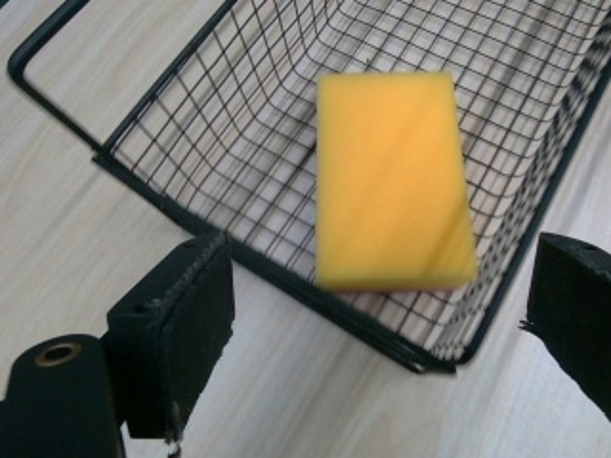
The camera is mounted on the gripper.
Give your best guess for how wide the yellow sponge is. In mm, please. 66
